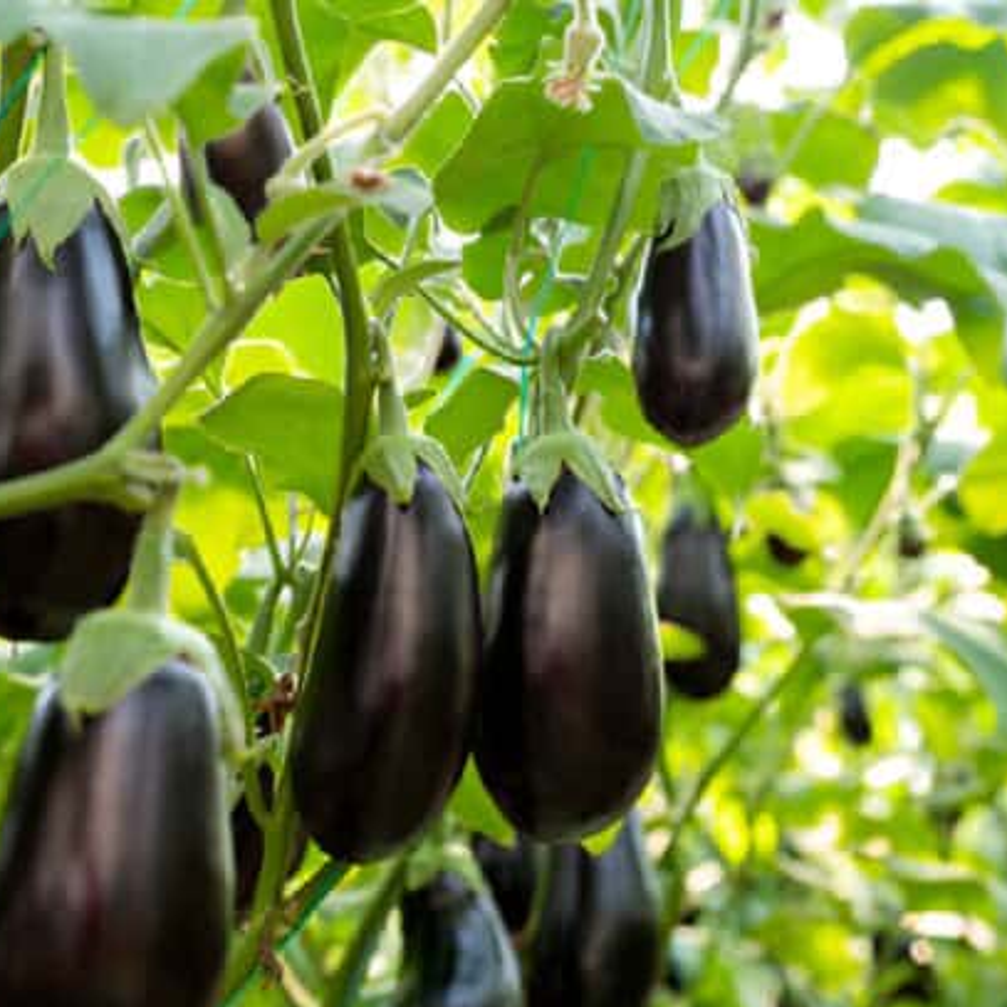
The scene depth at the spot at (30, 332) is 114.3cm.
In terms of distance to the camera, between the spot at (352, 797) and the spot at (147, 681) the larger belongs to the spot at (352, 797).
The distance between the lens and the small eggplant seen at (110, 894) is 101.7cm.
The range from the camera to the ripe eggplant seen at (35, 421) is 112.8cm.
Measured point to point, the ripe eggplant seen at (35, 421) and the small eggplant seen at (110, 894) are 20.5cm apart.
The estimated depth of the spot at (402, 503) from the camera is 122.1cm.
The spot at (30, 332) and the spot at (147, 681) sit about 17.3cm from each other.
